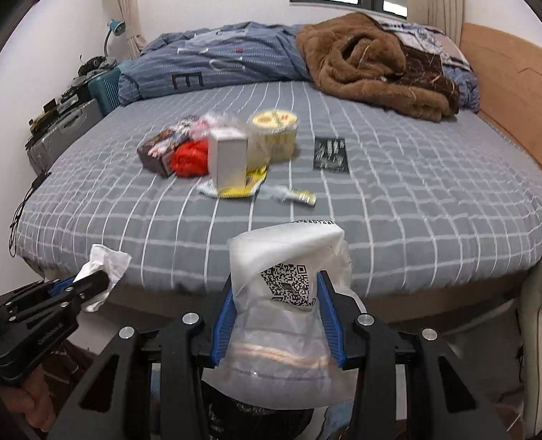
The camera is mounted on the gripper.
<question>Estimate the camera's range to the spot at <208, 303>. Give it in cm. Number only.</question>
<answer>8.7</answer>
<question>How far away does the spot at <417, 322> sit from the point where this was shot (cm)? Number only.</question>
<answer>58.0</answer>
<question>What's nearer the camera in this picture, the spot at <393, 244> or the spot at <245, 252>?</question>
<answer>spot at <245, 252></answer>
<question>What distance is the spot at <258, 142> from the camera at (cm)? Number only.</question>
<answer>31.4</answer>
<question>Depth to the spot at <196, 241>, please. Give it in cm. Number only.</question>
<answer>26.1</answer>
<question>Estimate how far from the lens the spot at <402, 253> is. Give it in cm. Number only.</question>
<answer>23.7</answer>
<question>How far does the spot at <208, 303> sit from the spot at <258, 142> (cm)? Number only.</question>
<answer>27.3</answer>
